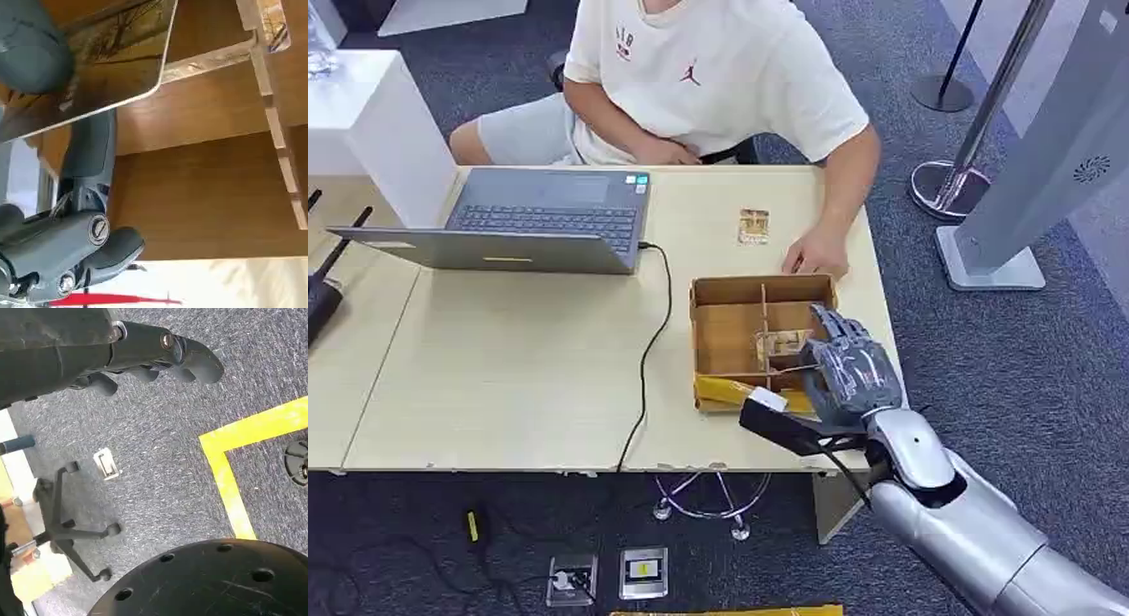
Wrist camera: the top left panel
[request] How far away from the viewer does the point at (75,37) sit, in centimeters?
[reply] approximately 14.0 cm
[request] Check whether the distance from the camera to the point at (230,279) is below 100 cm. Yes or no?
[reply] yes
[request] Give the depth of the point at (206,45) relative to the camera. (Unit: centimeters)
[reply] approximately 14.1 cm
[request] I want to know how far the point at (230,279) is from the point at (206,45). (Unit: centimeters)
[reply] approximately 52.7 cm
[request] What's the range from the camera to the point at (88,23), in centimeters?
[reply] approximately 13.6 cm
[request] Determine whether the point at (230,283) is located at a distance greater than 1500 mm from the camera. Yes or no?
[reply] no
